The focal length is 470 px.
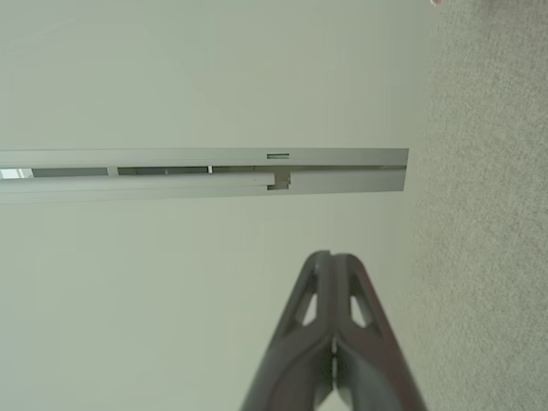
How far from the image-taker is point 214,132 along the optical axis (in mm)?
694

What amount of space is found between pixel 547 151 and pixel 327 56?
1.657 feet

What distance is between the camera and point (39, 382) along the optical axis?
2.817 ft

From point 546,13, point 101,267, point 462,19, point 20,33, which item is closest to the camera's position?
point 546,13

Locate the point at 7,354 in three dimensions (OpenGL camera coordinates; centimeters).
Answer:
(-45.3, -25.6, -82.8)

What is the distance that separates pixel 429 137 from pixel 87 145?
0.513 m

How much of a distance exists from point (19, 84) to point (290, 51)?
360mm

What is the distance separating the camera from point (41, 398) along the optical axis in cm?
87.4

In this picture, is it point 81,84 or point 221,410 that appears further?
point 221,410

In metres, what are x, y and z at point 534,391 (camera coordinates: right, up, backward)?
(0.121, -0.086, -0.201)

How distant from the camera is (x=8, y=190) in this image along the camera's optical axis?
70.5 cm

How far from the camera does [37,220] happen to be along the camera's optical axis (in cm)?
72.6

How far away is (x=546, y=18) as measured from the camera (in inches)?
7.54

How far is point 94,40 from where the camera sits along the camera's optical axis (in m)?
0.632

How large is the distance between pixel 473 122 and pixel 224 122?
1.545 feet

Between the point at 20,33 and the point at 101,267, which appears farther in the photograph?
the point at 101,267

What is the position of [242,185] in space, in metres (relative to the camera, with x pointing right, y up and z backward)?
(-0.043, 0.030, -0.720)

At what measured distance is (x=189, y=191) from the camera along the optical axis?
0.717 meters

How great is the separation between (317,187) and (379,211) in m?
0.114

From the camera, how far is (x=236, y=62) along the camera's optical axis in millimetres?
655

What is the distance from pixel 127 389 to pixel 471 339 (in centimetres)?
77.1

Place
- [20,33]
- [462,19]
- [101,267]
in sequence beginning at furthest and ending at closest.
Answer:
[101,267] > [20,33] > [462,19]

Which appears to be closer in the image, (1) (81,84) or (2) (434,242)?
(2) (434,242)
